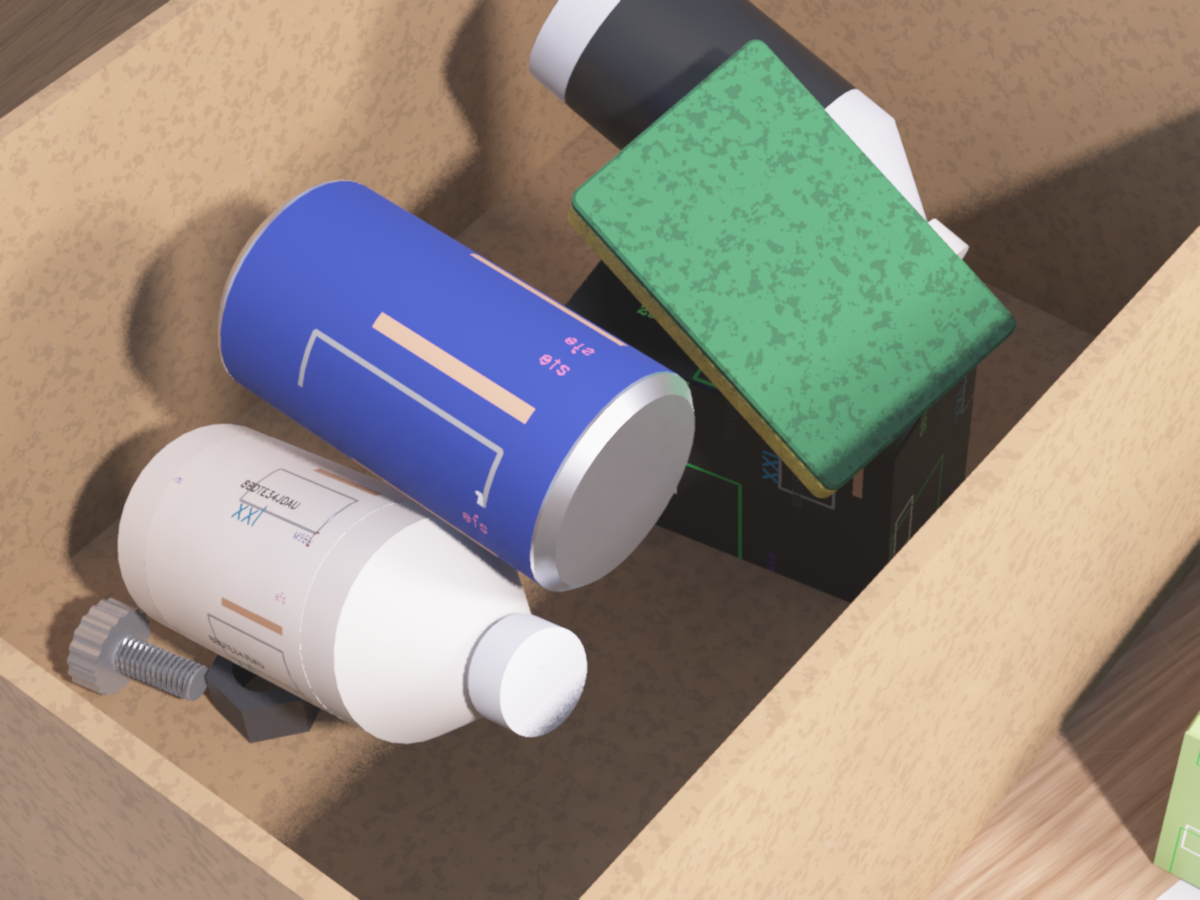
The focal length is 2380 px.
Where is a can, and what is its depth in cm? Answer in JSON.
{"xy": [456, 382], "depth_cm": 61.2}
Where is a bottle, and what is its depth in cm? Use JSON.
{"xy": [340, 590], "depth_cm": 63.7}
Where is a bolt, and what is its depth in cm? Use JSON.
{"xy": [128, 654], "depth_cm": 73.5}
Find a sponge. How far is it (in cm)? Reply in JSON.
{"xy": [789, 268], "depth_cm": 67.3}
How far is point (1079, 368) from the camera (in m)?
0.595
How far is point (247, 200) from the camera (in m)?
0.773
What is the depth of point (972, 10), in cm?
77.5
